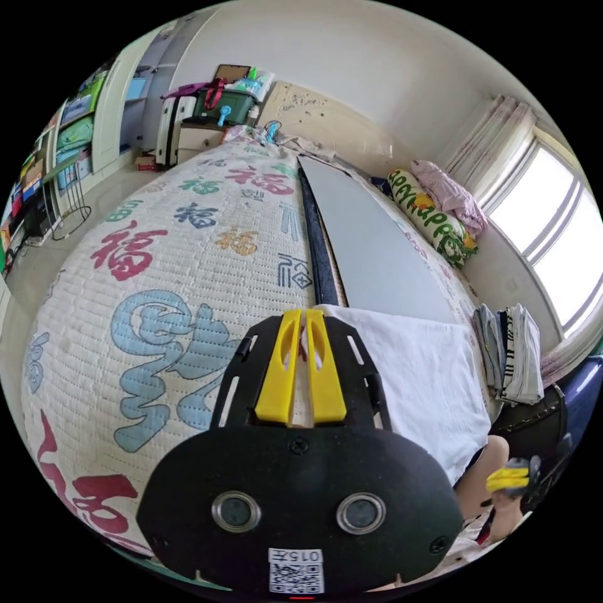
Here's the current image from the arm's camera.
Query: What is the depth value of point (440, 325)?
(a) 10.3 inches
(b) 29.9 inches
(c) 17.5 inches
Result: c
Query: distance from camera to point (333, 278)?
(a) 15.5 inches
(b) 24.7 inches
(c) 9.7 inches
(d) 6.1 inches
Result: a
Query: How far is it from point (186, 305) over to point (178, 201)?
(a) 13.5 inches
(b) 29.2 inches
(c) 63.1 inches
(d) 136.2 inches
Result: a
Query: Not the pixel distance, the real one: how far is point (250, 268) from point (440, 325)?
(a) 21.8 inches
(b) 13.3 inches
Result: a
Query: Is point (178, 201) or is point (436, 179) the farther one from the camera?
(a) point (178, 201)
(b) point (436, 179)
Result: b
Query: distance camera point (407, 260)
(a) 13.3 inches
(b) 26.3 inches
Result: b
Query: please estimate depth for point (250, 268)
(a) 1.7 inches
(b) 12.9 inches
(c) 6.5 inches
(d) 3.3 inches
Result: b
